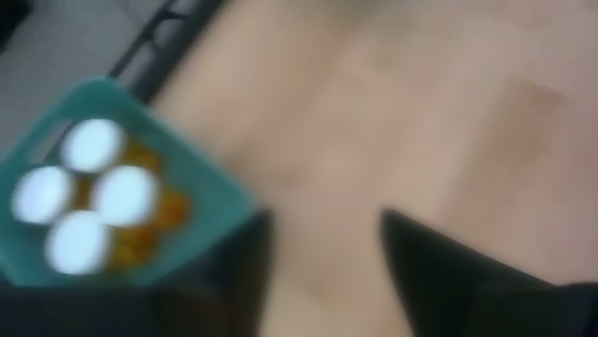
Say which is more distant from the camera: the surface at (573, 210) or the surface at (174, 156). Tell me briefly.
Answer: That's the surface at (174, 156).
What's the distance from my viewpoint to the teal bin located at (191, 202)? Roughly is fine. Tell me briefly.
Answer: About 28 cm from the camera.
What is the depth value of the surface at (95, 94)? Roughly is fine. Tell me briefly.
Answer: Approximately 25 cm.
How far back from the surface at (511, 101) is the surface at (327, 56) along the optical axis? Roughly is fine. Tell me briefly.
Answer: by 5 cm
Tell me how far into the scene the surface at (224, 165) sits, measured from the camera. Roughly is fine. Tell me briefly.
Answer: Somewhere near 29 cm.
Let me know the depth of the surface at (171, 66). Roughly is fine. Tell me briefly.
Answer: 32 cm or so.
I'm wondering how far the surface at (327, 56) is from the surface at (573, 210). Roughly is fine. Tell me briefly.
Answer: They're about 24 cm apart.
